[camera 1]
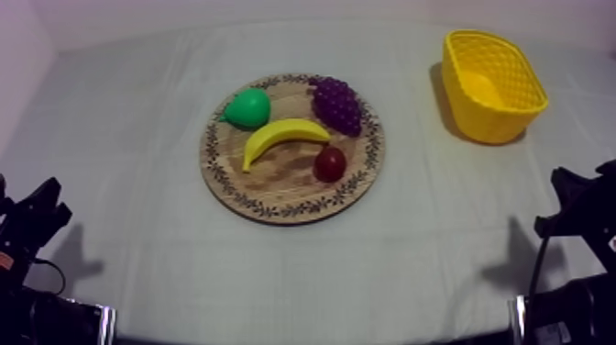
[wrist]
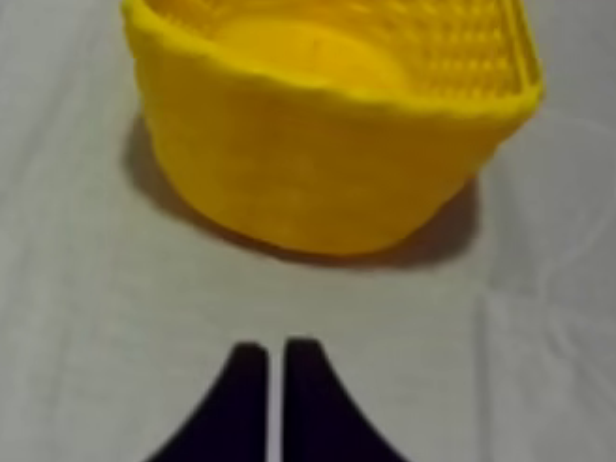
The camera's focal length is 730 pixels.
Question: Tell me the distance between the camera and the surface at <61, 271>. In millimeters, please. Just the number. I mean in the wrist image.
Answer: 308

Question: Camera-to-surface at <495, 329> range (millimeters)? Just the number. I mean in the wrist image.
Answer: 339

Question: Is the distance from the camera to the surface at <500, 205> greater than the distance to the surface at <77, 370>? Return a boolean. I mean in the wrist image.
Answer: true

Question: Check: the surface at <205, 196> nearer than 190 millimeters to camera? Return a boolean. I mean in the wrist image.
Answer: false

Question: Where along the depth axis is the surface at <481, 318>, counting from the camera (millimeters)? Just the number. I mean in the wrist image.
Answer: 342

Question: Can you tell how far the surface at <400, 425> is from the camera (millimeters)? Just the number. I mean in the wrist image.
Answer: 295

